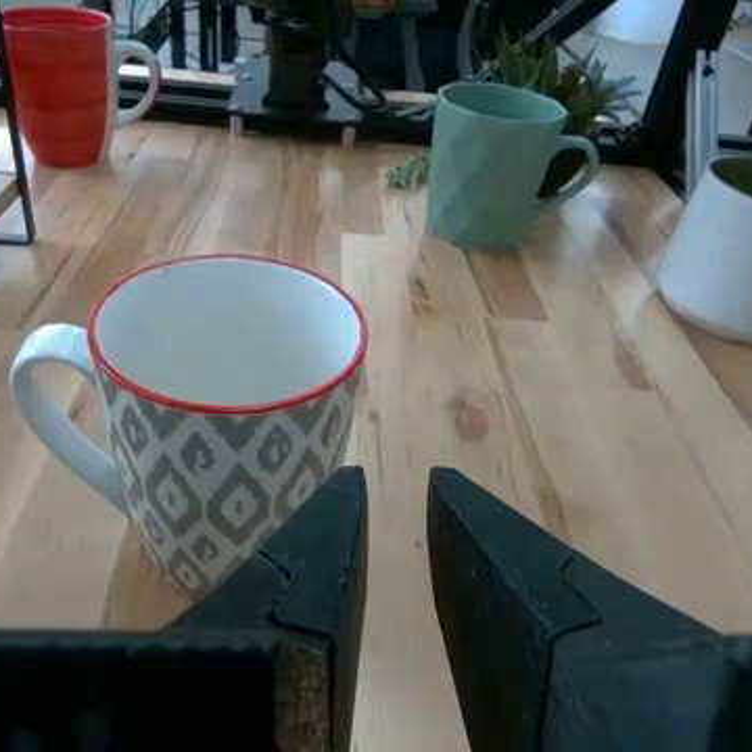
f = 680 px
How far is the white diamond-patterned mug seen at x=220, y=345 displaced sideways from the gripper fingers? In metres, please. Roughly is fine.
left 0.05
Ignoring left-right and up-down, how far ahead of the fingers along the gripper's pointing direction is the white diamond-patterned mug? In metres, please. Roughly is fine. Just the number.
0.13
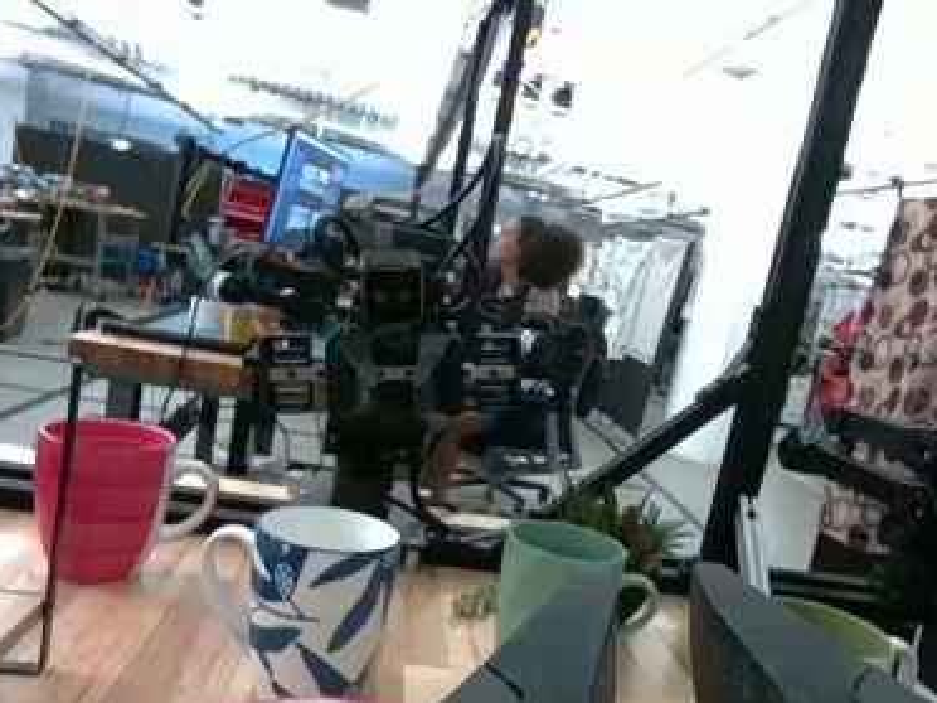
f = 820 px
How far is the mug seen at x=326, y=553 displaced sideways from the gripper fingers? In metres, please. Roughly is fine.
left 0.15
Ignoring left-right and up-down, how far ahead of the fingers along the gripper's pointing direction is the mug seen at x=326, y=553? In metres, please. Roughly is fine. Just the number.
0.30
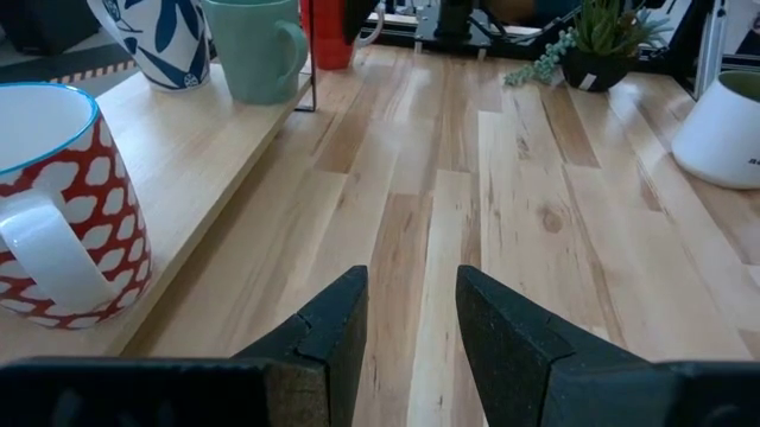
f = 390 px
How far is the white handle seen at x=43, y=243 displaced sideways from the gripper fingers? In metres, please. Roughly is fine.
left 0.13
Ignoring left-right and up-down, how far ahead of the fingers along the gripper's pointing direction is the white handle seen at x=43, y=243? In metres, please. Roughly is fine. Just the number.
0.03
